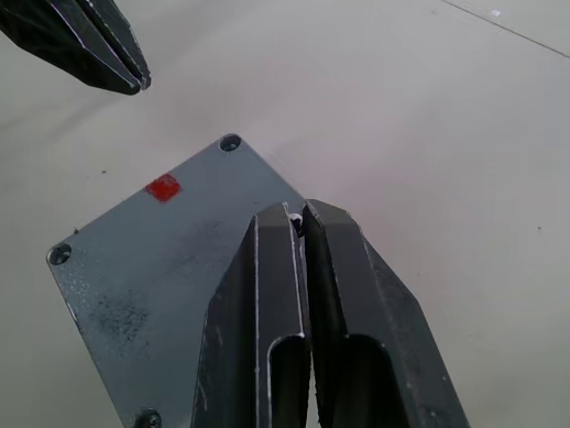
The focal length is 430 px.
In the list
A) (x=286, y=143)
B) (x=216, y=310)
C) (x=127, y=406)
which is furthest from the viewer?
(x=286, y=143)

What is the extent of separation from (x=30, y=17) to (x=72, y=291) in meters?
0.081

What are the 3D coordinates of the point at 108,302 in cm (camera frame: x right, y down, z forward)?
(-5.0, 2.5, 12.1)

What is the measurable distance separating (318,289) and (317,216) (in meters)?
0.020

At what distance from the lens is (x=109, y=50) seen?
0.120 meters

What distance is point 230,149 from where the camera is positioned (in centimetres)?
14.8

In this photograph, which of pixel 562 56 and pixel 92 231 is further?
pixel 562 56

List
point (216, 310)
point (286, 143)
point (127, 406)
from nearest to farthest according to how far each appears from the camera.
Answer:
1. point (216, 310)
2. point (127, 406)
3. point (286, 143)

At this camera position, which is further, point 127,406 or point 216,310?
point 127,406

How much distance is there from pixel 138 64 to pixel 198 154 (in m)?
0.036

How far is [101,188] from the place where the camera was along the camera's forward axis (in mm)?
217

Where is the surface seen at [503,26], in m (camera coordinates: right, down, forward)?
(0.126, -0.108, 0.249)

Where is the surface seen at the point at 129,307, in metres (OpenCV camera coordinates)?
(-0.044, 0.026, 0.119)

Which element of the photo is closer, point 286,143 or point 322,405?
point 322,405

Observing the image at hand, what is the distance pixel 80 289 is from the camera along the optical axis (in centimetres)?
12.4

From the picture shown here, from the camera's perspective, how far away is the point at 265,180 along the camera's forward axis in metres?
0.137

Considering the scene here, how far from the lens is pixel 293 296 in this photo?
0.214 ft

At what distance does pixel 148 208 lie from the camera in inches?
5.40

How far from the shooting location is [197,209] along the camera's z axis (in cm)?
13.4

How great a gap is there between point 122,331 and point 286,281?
68 millimetres

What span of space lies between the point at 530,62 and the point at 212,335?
237mm

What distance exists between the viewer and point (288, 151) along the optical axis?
0.213 m

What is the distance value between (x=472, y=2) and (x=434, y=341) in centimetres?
27.0
